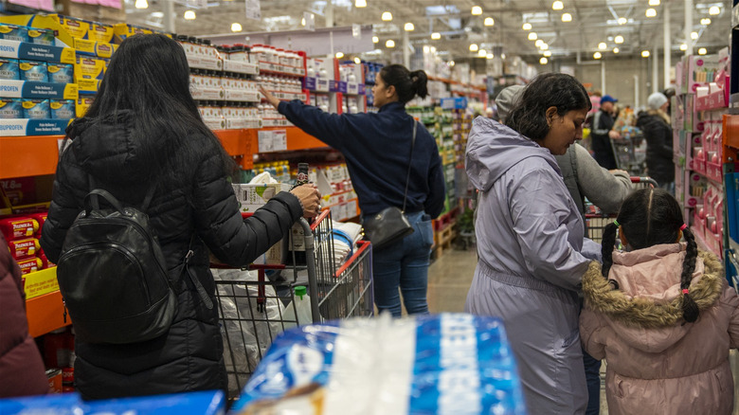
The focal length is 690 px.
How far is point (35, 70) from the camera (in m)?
2.710
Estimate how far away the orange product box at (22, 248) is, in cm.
265.8
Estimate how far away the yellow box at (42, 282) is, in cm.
268.4
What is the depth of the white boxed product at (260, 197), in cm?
261.5
